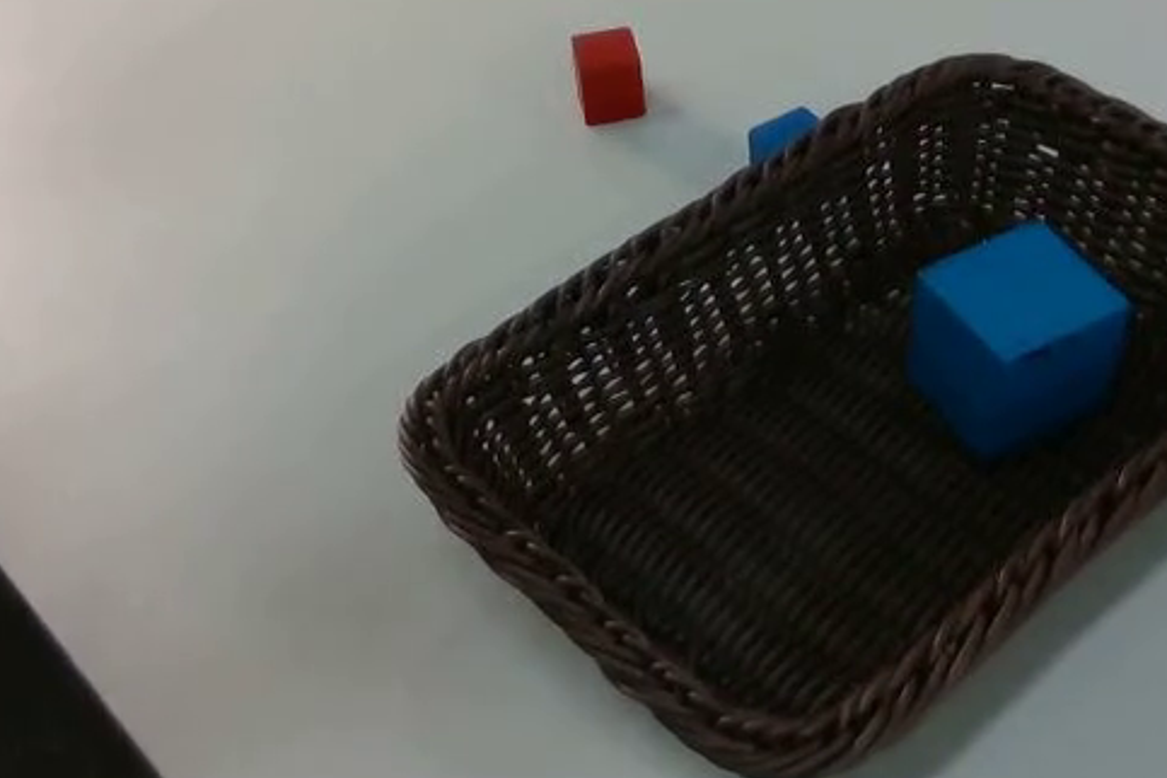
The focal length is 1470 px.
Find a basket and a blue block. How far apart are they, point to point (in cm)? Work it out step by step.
Basket: pixel (692, 453), depth ~ 52.7 cm
Blue block: pixel (1018, 327), depth ~ 47.5 cm
Gap across the image ~ 11.1 cm
Depth gap = 52.7 - 47.5 = 5.2 cm
Distance = sqrt(gap across the image**2 + depth gap**2) = sqrt(11.1**2 + 5.2**2) = 12.3 cm
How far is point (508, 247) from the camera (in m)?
0.627
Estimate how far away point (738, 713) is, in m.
0.383
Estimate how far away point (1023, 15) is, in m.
0.717
